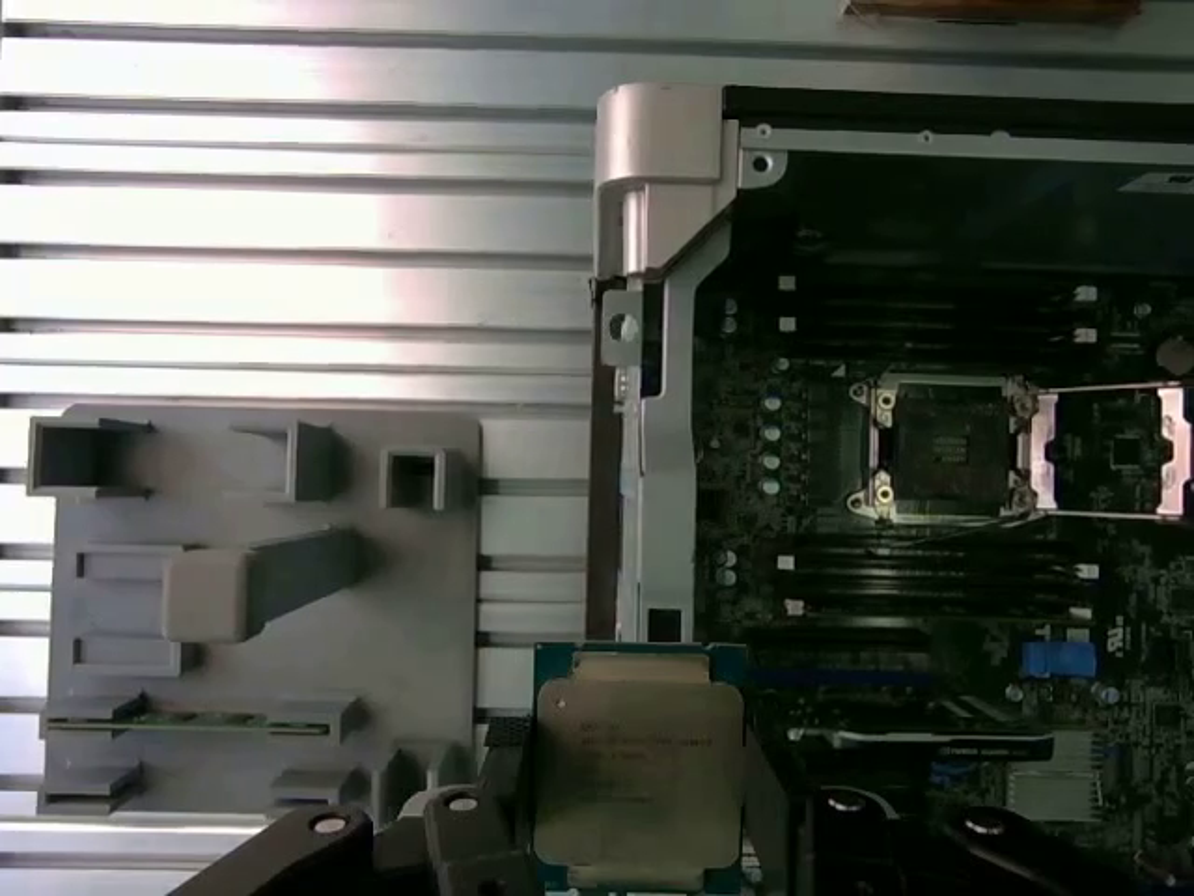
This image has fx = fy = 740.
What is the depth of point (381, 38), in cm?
39.8
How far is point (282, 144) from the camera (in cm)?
39.5
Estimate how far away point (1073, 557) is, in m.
0.37
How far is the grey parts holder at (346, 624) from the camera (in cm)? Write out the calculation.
Physical size ~ 21.8 cm
Edges: (52, 608), (474, 615)
Size in pixels = sqrt((474 - 52)**2 + (615 - 608)**2) = 422 px
Depth = focal length * physical size / size in pixels = 740 * 21.8 / 422 = 38.2 cm
